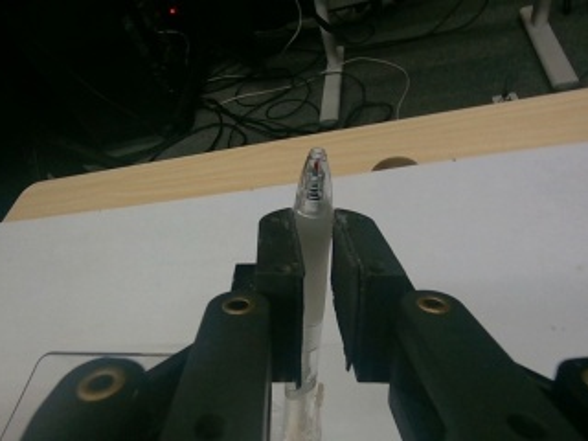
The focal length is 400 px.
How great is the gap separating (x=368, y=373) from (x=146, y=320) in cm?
31.6

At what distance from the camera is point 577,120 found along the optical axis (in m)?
0.383

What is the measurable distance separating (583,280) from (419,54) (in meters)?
1.429

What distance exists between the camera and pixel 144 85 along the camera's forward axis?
141.9 cm

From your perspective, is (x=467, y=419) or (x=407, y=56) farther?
(x=407, y=56)

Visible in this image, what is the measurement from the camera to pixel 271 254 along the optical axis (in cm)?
8.3

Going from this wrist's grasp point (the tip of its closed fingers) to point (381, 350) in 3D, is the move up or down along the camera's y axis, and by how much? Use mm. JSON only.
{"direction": "down", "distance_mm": 19}

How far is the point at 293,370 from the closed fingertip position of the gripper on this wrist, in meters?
0.041

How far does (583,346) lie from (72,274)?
0.448 meters

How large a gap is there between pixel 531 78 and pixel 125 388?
1.519 m

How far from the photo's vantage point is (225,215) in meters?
0.408

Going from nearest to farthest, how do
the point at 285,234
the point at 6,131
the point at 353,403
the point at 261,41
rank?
the point at 285,234
the point at 353,403
the point at 6,131
the point at 261,41

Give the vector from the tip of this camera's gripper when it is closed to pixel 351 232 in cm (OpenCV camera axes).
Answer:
(0.9, -0.4, -2.1)

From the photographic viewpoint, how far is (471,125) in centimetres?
41.8

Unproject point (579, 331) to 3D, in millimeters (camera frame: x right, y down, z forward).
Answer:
(180, 70, 257)

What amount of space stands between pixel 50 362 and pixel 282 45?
5.725 feet

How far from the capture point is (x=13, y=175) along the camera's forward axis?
4.015 ft

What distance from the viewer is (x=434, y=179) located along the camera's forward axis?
363 mm

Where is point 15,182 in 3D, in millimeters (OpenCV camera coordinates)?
(-885, -120, 1227)

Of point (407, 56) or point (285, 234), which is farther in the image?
point (407, 56)

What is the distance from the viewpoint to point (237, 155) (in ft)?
1.620

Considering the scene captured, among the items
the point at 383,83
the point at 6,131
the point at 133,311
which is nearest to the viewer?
the point at 133,311

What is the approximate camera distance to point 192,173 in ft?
1.629

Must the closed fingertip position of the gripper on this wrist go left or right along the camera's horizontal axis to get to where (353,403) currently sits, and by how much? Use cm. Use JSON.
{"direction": "right", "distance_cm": 3.5}

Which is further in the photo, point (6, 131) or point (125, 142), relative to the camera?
point (125, 142)

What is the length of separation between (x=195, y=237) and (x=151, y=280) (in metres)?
0.059

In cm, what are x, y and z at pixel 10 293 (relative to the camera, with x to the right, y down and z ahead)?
(-31.4, 8.0, 42.6)
